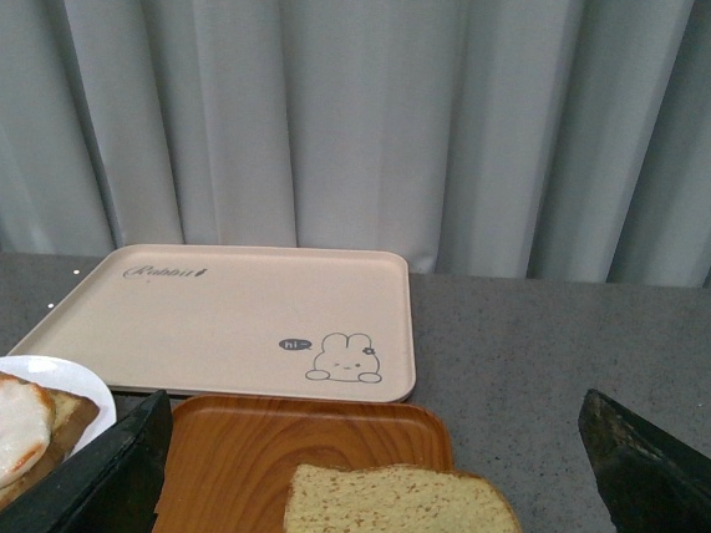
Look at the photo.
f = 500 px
**Question:** relative position of the orange tray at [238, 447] wrt fingertips in gripper coords
Reply in plain English.
**Answer:** Approximately 0.076 metres left, 0.226 metres down and 0.194 metres forward.

**Question:** How far left or right should I steer the arm to line up with the plate at [55, 372]? Reply in plain English.
**Answer:** Looks like 0.235 metres left.

**Question:** What's the forward offset of the plate at [55, 372] from the fingertips along the tool axis? Reply in plain English.
**Answer:** The plate at [55, 372] is 0.246 metres ahead.

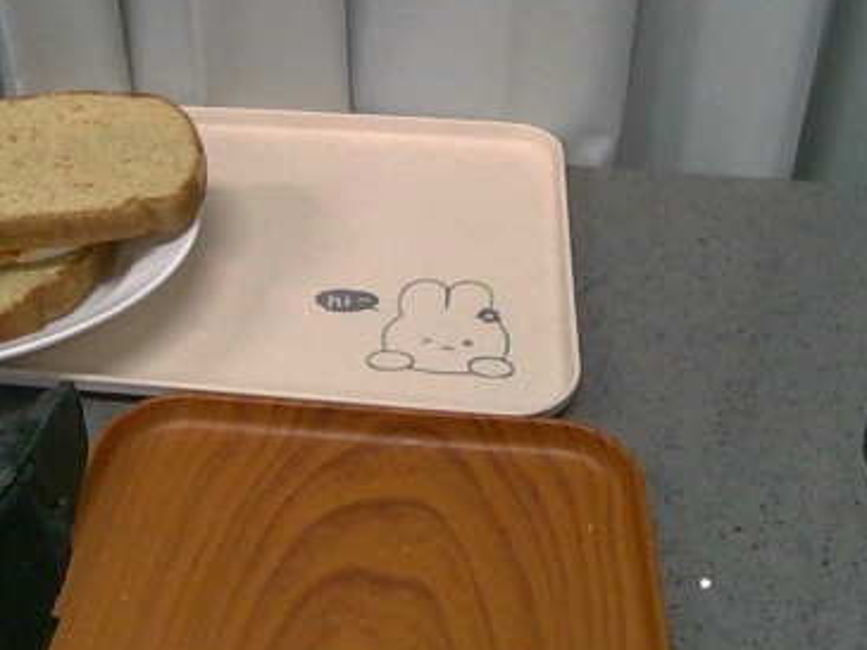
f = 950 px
**Question:** relative position of the orange tray at [301, 575] wrt fingertips in gripper coords
Reply in plain English.
**Answer:** Approximately 0.038 metres left, 0.230 metres down and 0.158 metres forward.

**Question:** How far left or right should I steer the arm to line up with the beige tray at [382, 258]? Reply in plain English.
**Answer:** Looks like 0.008 metres left.

**Question:** What's the forward offset of the beige tray at [382, 258] from the fingertips along the tool axis? Reply in plain English.
**Answer:** The beige tray at [382, 258] is 0.360 metres ahead.

